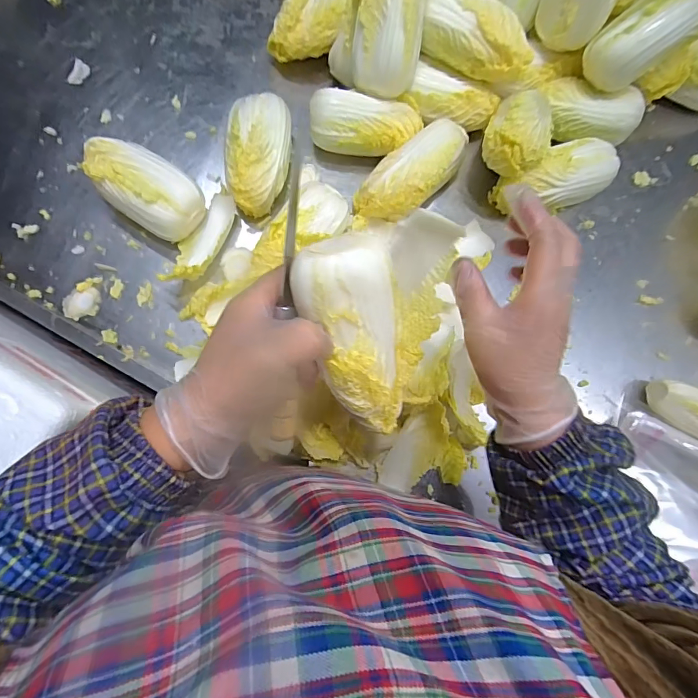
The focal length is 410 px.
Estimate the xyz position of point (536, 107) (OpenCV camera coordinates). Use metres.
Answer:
(0.212, -0.270, 0.491)

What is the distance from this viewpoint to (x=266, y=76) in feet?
1.951

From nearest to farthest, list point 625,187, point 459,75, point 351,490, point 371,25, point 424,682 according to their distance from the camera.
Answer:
1. point 424,682
2. point 351,490
3. point 371,25
4. point 459,75
5. point 625,187

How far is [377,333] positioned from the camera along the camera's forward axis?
0.870ft

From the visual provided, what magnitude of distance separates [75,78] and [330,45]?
0.344 metres

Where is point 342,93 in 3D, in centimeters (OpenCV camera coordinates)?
(-0.9, -30.1, 51.4)

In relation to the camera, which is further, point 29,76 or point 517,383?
point 29,76

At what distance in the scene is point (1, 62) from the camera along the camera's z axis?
0.577 m

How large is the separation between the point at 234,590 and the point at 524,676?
11.9 centimetres

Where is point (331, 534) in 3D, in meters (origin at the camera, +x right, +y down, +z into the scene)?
(-0.010, 0.098, 0.212)

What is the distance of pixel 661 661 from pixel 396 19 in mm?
574

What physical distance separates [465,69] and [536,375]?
42.3 cm

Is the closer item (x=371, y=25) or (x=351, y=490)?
(x=351, y=490)

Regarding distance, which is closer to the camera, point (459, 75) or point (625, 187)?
point (459, 75)

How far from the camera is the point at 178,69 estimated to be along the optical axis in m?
0.583

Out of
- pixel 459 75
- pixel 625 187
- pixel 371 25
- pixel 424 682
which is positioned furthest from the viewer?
pixel 625 187

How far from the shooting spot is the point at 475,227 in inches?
21.12

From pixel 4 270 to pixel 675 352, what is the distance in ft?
2.795

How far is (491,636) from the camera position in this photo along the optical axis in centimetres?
16.2

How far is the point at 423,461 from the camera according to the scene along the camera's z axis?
0.478 m

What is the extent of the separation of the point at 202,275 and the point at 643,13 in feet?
1.877

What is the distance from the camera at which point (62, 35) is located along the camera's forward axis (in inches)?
22.83

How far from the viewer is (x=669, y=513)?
465 mm
